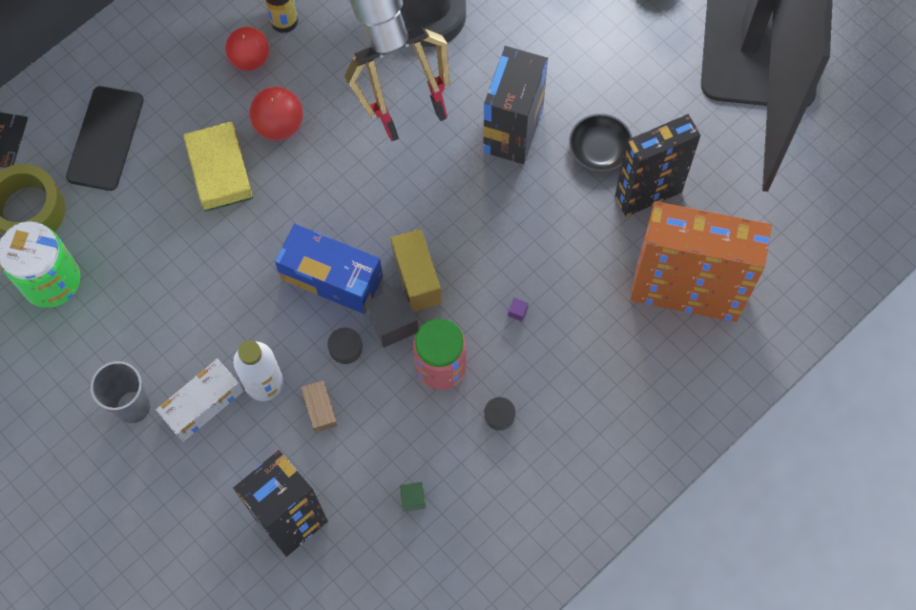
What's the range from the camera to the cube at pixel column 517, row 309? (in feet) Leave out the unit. 6.9
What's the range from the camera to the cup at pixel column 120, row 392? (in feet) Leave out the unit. 6.8
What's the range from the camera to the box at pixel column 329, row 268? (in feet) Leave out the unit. 6.8
